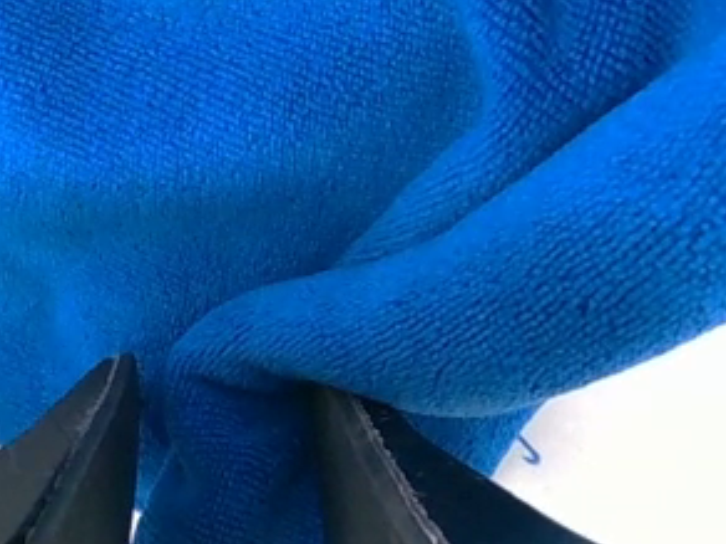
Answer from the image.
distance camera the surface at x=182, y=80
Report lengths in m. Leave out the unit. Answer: 0.132
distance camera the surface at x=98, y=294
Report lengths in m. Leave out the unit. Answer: 0.146
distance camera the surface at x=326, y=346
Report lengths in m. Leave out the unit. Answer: 0.120
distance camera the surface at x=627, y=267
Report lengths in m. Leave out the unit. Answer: 0.104
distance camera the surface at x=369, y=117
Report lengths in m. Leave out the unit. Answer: 0.128
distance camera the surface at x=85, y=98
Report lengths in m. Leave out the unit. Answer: 0.134
